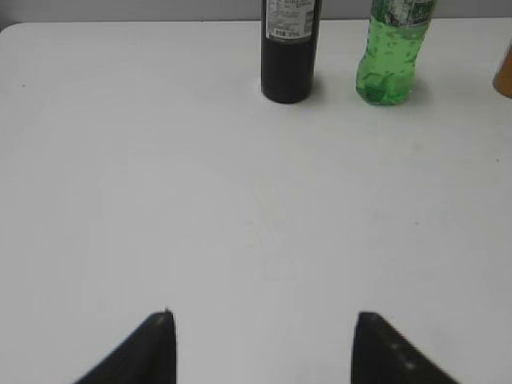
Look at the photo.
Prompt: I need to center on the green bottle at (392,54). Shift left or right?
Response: The answer is right.

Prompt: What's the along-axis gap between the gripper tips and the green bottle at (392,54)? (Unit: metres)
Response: About 0.418 m.

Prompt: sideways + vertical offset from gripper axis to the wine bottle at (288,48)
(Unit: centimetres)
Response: It's 3.1 cm to the right and 5.8 cm up.

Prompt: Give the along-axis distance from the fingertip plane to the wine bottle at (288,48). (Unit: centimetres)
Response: Something like 41.4 cm.

